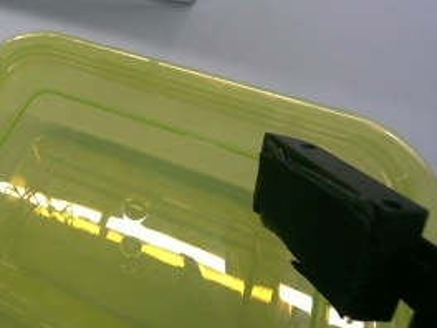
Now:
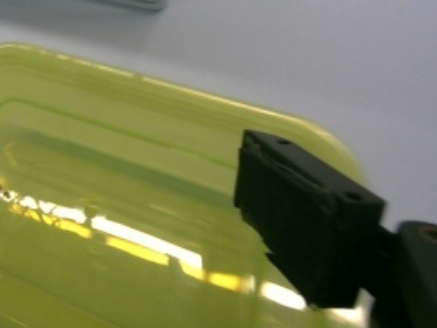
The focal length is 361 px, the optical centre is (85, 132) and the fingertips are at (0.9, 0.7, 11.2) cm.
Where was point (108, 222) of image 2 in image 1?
[131, 222]
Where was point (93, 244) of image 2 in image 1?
[115, 245]
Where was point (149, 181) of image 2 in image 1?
[181, 180]
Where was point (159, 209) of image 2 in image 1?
[195, 211]
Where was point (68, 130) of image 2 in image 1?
[98, 124]
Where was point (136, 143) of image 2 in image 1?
[168, 140]
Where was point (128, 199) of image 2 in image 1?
[157, 199]
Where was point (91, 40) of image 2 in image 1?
[121, 31]
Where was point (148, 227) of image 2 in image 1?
[180, 230]
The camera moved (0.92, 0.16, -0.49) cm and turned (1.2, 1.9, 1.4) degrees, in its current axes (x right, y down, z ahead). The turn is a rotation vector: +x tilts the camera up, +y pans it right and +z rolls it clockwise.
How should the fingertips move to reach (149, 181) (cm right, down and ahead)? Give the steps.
In image 1: (181, 180)
Lens distortion: small
Without the rotation = (181, 180) rotated by (-1.2, -1.9, -1.4) degrees = (170, 185)
Parallax in x = 170 - 149 = 21 px
Pixels from centre = 170 - 85 = 85 px
Depth = (focal length * move right - pixels from centre * move ahead) / parallax = (361 * 0.92 - 85 * (-0.49)) / 21 = (332.12 - (-41.65)) / 21 = 373.77 / 21 = 17.8 cm
Right of the camera = (x - centre x) * depth / focal length = (149 - 85) * 17.8 / 361 = 3.2 cm
Down from the camera = (y - centre y) * depth / focal length = (181 - 132) * 17.8 / 361 = 2.4 cm
Offset = (right, down, depth) - fingertips = (3.2, 2.4, 17.8) - (0.9, 0.7, 11.2) = (2.3, 1.7, 6.6) cm
Would the fingertips close on that exact spot? no
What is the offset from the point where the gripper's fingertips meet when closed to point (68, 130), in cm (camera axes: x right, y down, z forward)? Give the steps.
In image 1: (98, 124)
Lens distortion: small
Without the rotation = (98, 124) rotated by (-1.2, -1.9, -1.4) degrees = (86, 131)
Parallax in x = 86 - 68 = 18 px
Pixels from centre = 86 - 85 = 1 px
Depth = (focal length * move right - pixels from centre * move ahead) / parallax = (361 * 0.92 - 1 * (-0.49)) / 18 = (332.12 - (-0.49)) / 18 = 332.61 / 18 = 18.5 cm
Right of the camera = (x - centre x) * depth / focal length = (68 - 85) * 18.5 / 361 = -0.9 cm
Down from the camera = (y - centre y) * depth / focal length = (130 - 132) * 18.5 / 361 = -0.1 cm
Offset = (right, down, depth) - fingertips = (-0.9, -0.1, 18.5) - (0.9, 0.7, 11.2) = (-1.8, -0.8, 7.3) cm
Would the fingertips close on that exact spot? no
